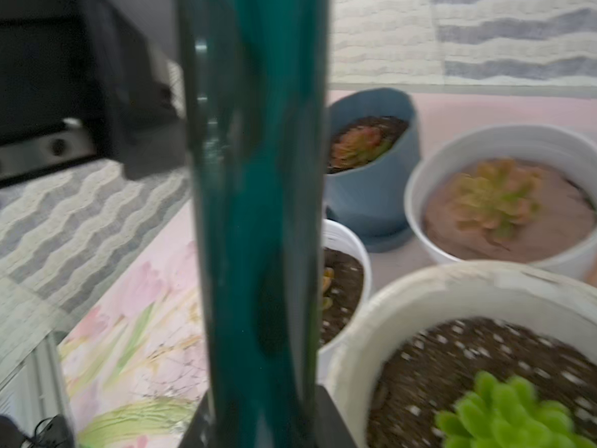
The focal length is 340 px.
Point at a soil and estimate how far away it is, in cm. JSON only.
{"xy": [430, 370], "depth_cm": 21.4}
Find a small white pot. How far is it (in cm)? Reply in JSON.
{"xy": [552, 146], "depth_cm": 26.2}
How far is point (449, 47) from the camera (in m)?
0.516
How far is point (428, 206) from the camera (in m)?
0.304
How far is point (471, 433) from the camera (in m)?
0.171
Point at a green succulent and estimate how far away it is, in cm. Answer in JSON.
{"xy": [515, 444], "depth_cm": 15.9}
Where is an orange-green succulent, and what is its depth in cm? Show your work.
Location: (494, 205)
Opposite edges: (483, 232), (510, 158)
Apparent size = √((510 - 483)² + (232 - 158)²) = 79 px
Actual size ≈ 5.7 cm
Distance from the camera = focal length × actual size / apparent size = 340 × 5.7 / 79 = 24.5 cm
